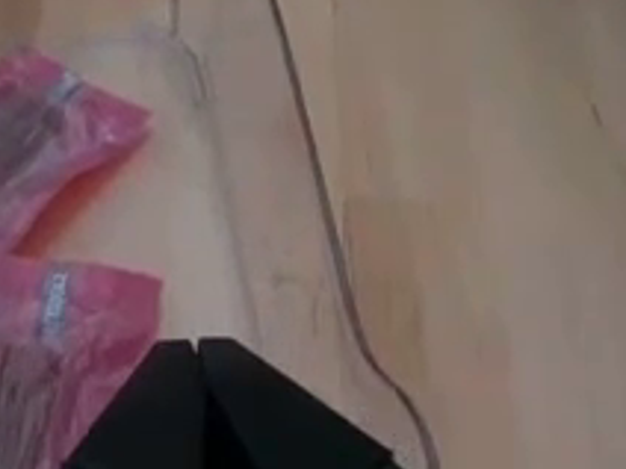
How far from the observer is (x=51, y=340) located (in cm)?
28.1

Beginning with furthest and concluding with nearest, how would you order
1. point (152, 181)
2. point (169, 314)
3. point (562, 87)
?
point (562, 87)
point (152, 181)
point (169, 314)

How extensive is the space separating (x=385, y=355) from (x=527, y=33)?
14.8 centimetres

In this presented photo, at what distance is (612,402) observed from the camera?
0.29 metres

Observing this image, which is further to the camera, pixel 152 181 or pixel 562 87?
pixel 562 87

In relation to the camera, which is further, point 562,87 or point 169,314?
point 562,87

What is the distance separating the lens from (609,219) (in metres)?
0.33

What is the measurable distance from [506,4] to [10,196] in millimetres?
201

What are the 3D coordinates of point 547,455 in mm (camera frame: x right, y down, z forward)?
(62, 61, 283)

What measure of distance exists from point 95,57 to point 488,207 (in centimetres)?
14.8

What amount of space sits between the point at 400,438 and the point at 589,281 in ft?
0.27

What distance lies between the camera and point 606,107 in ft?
1.18

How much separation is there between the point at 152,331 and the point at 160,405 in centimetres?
20.6

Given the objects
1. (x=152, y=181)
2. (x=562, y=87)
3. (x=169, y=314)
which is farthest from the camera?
(x=562, y=87)

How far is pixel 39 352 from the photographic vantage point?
0.914ft

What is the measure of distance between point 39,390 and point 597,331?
6.53 inches

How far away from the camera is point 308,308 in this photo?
0.30 m

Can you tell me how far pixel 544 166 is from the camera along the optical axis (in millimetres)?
341

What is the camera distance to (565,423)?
0.950ft

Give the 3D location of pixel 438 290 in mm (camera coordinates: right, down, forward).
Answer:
(36, 17, 309)

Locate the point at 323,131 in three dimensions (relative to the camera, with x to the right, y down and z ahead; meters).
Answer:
(0.002, -0.036, 0.339)

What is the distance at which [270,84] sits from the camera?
34.9 centimetres
